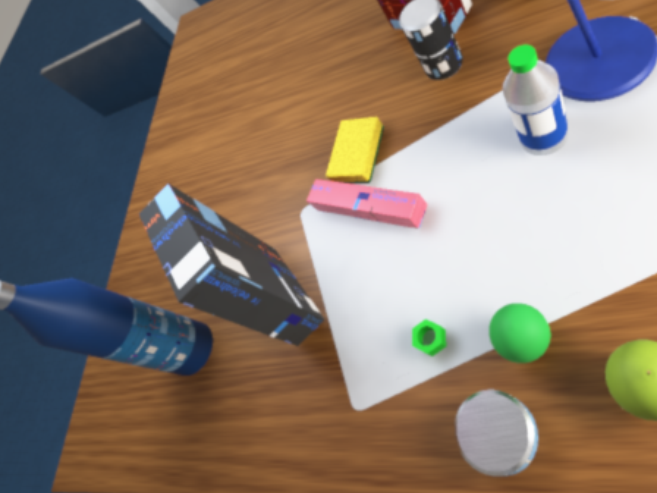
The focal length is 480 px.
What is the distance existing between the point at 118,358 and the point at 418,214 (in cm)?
46.3

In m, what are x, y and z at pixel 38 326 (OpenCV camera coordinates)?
(-0.343, 0.094, 0.615)

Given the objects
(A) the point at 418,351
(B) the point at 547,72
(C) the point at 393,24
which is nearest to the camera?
(B) the point at 547,72

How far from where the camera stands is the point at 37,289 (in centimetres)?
61.7

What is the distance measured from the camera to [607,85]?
0.599 meters

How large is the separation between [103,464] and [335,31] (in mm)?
887

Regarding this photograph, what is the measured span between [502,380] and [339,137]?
0.461 m

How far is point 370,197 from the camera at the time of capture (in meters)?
0.713

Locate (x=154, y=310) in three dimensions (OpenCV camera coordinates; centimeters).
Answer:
(-25.2, 9.2, 73.8)

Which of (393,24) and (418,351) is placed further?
(393,24)

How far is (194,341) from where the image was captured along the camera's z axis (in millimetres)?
779

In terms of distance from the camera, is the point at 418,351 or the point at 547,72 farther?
the point at 418,351

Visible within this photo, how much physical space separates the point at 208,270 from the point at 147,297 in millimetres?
460

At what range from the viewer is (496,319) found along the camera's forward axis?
0.527m

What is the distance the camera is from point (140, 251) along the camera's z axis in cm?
101.0

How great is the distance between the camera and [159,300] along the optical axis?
92.3cm

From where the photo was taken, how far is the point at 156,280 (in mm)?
948
